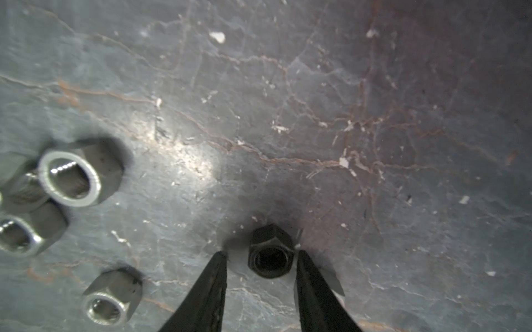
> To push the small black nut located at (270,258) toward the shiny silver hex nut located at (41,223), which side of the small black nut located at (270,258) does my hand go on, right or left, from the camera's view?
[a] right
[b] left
a
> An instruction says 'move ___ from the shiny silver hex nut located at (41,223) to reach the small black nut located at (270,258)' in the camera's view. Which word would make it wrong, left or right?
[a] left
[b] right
a
